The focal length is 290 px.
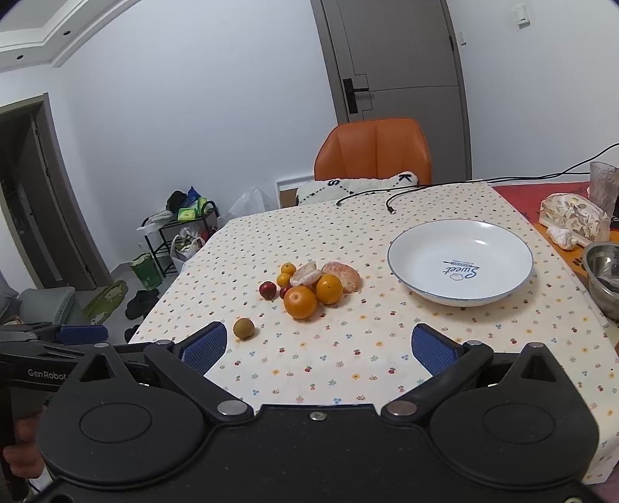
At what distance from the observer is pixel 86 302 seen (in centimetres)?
214.9

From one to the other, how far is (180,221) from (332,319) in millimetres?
1888

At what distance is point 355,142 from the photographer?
3.604ft

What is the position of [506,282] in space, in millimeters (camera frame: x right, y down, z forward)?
(246, 35, 320)

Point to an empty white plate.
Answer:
(406, 248)

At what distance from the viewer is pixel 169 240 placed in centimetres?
211.6

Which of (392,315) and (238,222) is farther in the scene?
(238,222)

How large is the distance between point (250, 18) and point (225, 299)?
6.310ft

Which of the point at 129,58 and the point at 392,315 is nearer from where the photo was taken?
the point at 392,315

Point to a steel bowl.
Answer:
[604,271]

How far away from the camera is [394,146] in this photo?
102.5 centimetres

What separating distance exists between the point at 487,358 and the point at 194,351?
0.10 meters

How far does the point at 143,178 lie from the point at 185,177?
1.421ft

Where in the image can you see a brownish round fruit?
(243, 328)

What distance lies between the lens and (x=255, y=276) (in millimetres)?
490

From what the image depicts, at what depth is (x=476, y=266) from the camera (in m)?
0.38

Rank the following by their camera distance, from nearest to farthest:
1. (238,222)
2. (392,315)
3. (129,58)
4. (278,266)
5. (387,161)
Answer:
(392,315), (278,266), (238,222), (387,161), (129,58)

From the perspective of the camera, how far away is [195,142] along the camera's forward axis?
1.87 meters

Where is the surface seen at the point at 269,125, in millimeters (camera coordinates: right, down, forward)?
(-329, -875, 1790)

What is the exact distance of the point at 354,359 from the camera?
297 millimetres
